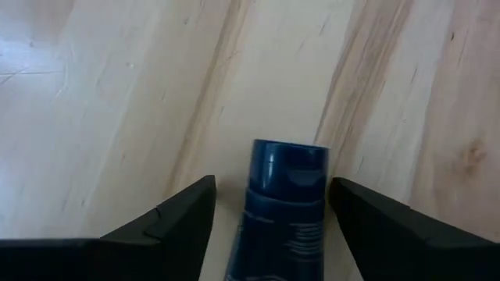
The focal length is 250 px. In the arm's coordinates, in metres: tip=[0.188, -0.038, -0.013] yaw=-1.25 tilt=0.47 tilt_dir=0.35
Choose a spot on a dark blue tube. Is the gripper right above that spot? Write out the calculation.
Dark blue tube: at (285, 204)
Going straight down, the gripper lands at: (275, 186)
Offset right in the picture ≈ 0.002 m
Offset up in the picture ≈ -0.006 m
Picture right, in the arm's axes = (cos(yaw), sin(yaw)) = (cos(-1.25), sin(-1.25)) = (0.315, -0.949)
Picture up, in the arm's axes = (-sin(yaw), cos(yaw)) = (0.949, 0.315)
Move = offset right × picture right + offset up × picture up = 0.002 × (0.315, -0.949) + (-0.006) × (0.949, 0.315) = (-0.005, -0.004) m
New position = tip + move = (0.188, -0.038) + (-0.005, -0.004) = (0.183, -0.042) m
Distance to move = √((-0.005)² + (-0.004)²) = 0.006 m
Lined up (within 0.02 m)? 0.006 < 0.02, so yes
